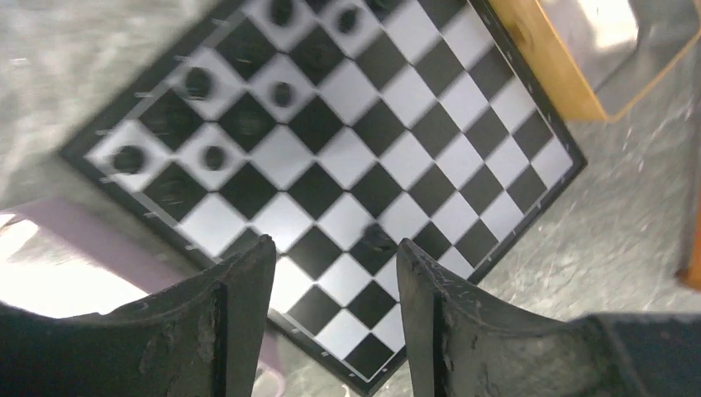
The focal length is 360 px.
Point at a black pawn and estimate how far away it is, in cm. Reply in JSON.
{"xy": [130, 157], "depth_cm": 21.2}
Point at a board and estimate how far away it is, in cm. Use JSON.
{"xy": [341, 126], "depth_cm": 24.6}
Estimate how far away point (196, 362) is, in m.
0.073
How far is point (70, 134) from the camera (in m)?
0.218
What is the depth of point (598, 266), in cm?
36.0
